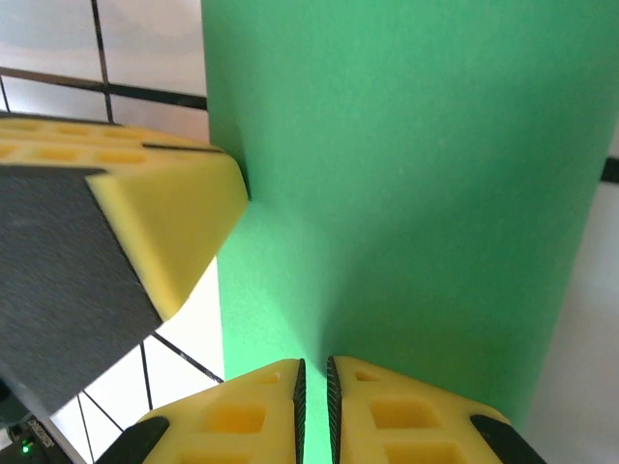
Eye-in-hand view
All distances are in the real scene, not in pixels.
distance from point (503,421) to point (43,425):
0.454 m
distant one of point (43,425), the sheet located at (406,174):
point (43,425)
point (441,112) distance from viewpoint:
0.067 m
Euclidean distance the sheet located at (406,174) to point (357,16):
0.031 m
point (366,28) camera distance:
0.071 m
